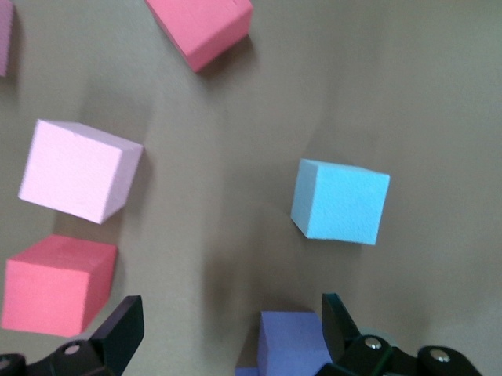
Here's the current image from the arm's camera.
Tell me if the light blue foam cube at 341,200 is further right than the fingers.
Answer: Yes
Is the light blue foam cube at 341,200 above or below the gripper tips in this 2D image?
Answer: In the 2D image, the light blue foam cube at 341,200 is above the gripper tips.
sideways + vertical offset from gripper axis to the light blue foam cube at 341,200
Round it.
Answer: Move 8 cm right and 4 cm up.
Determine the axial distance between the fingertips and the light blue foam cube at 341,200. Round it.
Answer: Still 8 cm.
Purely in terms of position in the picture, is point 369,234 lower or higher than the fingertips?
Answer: Point 369,234 is higher in the picture.
